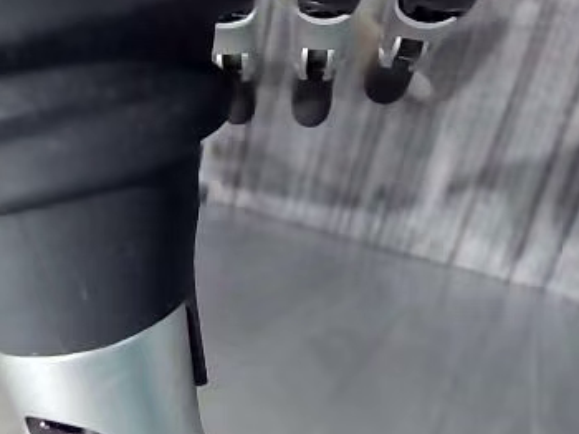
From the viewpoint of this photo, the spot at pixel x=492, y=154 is 60cm away.
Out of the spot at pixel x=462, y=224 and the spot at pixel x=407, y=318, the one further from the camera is the spot at pixel x=462, y=224.
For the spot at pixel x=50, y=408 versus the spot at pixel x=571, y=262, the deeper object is the spot at pixel x=571, y=262.
